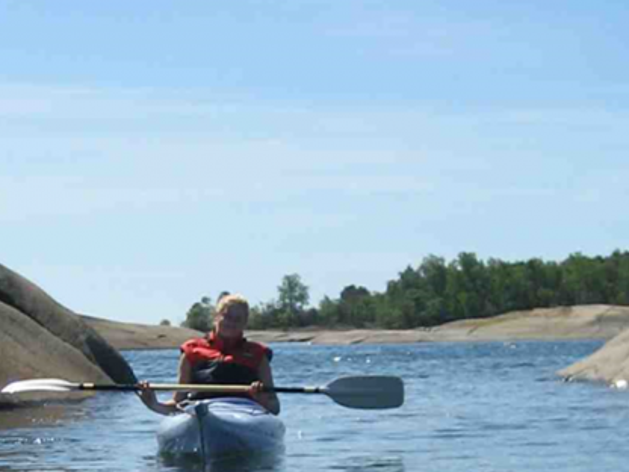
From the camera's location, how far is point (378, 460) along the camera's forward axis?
17283mm

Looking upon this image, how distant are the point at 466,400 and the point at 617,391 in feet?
9.09

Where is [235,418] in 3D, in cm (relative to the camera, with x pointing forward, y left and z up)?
(1601, 77, -176)

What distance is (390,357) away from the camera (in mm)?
77383

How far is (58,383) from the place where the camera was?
62.9 ft

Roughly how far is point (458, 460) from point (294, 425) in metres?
7.28

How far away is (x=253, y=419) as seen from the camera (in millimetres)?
16185

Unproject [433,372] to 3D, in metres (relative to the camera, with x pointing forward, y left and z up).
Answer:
(50.19, -3.57, -4.12)

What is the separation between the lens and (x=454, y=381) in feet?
135

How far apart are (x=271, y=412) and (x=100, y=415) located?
1157 centimetres

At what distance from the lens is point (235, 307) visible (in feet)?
54.6

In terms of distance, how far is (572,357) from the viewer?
67121 mm

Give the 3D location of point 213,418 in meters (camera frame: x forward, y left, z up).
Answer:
(15.96, 0.97, -1.75)

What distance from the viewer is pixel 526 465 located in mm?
16113

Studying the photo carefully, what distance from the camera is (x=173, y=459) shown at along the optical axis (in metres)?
16.9
